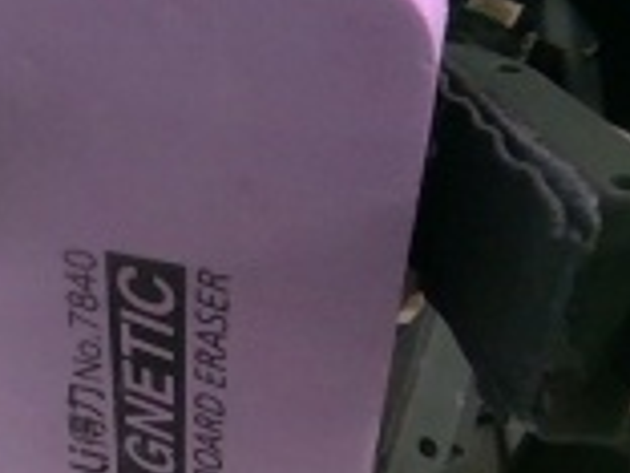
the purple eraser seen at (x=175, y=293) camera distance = 95 millimeters.
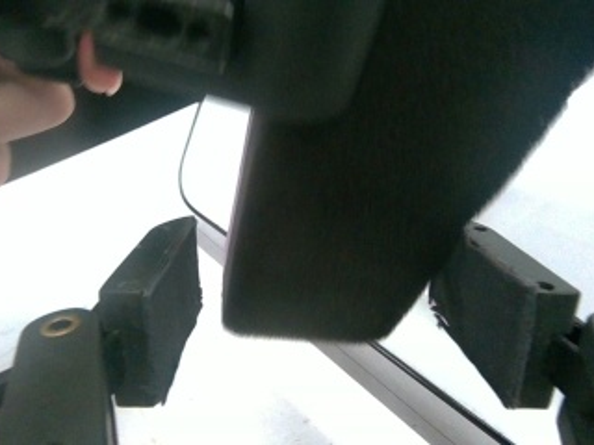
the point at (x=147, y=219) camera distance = 320 millimeters.
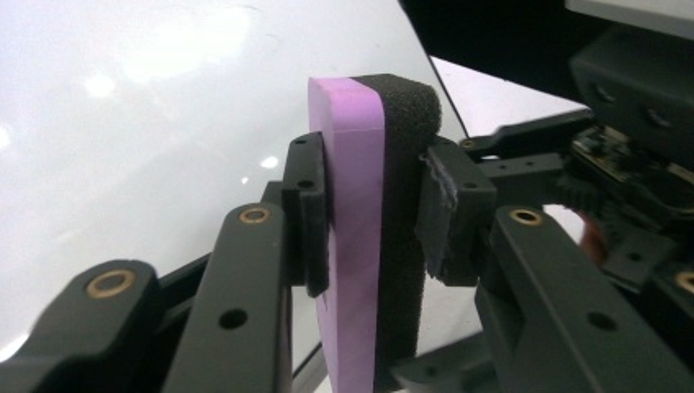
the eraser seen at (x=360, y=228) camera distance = 103 millimeters.
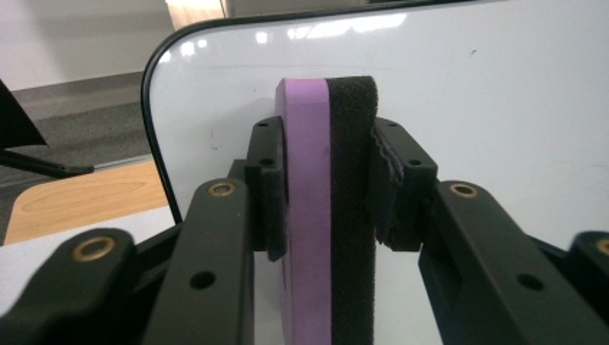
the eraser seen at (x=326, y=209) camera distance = 104 millimeters.
